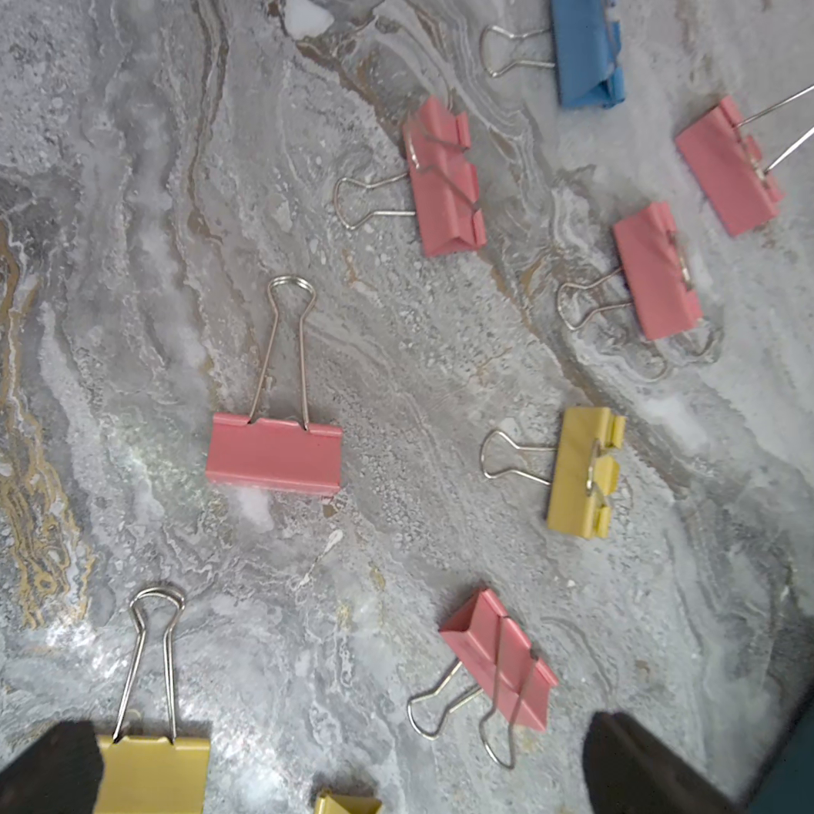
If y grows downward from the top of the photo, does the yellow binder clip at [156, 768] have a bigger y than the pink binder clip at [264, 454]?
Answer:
Yes
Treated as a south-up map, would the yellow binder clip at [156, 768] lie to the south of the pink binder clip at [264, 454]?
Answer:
No
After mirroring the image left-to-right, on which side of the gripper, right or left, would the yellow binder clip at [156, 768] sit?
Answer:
Right
